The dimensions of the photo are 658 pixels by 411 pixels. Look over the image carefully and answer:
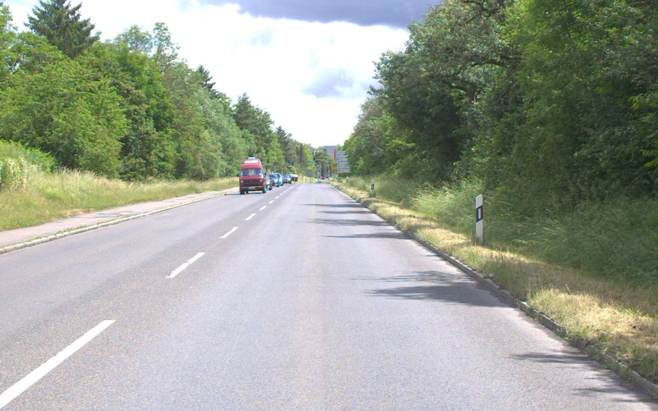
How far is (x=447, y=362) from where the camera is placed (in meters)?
11.8

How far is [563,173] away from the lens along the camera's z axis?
110ft

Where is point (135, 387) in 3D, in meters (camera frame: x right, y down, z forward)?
(-1.36, 1.27, 10.27)

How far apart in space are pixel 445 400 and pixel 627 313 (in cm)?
529

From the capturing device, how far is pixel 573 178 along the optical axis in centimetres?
3344

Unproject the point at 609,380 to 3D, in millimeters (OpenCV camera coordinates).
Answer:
(2097, 1297, 10932)

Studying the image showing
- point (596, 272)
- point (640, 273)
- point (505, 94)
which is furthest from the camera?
point (505, 94)

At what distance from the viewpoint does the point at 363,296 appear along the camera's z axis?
18.3 metres

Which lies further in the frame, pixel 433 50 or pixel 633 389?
pixel 433 50

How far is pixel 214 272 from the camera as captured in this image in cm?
2179

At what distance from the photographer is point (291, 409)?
9.53 metres

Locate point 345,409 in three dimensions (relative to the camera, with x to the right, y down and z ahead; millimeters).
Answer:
(103, 1312, 9448)

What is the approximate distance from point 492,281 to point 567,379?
30.8 ft

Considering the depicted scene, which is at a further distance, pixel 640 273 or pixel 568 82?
pixel 568 82

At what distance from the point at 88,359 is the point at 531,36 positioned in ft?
91.6

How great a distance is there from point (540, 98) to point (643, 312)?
26601mm

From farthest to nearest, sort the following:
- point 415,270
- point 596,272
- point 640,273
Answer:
point 415,270, point 596,272, point 640,273

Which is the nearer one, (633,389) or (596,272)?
(633,389)

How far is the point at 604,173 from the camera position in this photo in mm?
31483

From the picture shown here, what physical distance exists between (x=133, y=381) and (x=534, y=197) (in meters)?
24.6

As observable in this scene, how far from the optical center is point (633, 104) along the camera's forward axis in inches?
1187

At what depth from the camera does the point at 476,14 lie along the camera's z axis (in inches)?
1785

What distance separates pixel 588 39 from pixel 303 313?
21181 mm
